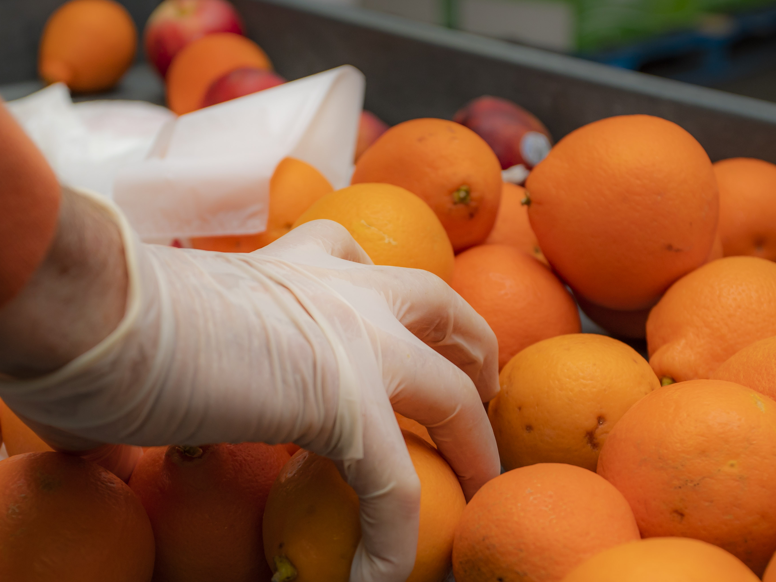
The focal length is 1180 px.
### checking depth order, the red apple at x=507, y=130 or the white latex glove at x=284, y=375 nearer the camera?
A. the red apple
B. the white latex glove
B

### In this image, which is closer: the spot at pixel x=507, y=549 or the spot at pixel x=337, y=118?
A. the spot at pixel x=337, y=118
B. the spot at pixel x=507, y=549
B

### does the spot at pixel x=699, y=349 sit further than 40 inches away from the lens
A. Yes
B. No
B

